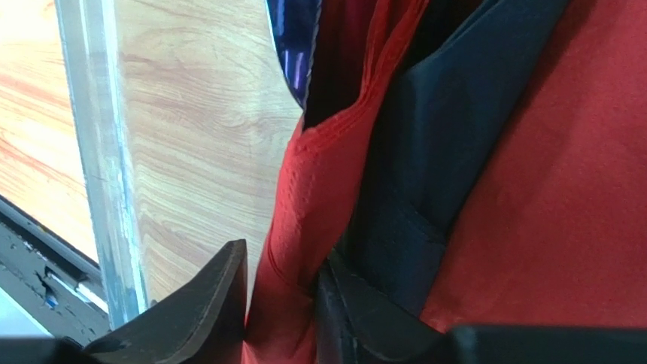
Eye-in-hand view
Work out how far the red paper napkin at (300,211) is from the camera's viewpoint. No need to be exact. 104mm.
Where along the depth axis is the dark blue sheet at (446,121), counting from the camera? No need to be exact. 109mm.
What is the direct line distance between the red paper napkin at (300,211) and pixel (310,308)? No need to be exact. 30mm.
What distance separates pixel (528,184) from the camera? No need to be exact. 112mm.
